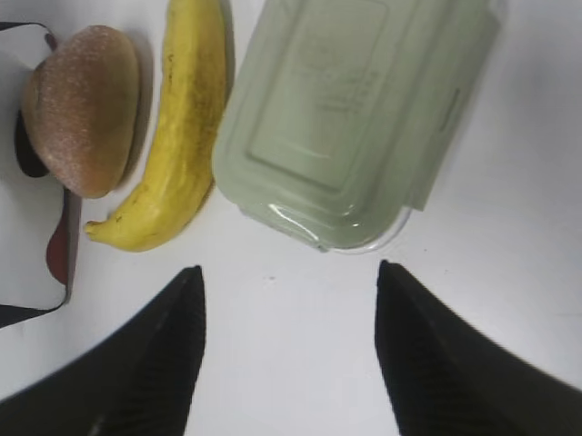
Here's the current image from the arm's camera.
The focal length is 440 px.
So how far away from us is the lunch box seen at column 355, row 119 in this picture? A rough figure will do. 7 inches
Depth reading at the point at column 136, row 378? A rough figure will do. 3 inches
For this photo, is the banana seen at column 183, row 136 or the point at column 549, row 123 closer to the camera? the point at column 549, row 123
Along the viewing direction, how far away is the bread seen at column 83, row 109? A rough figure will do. 11 inches
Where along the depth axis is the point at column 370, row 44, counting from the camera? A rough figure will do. 7 inches
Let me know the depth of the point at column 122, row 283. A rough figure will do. 13 inches
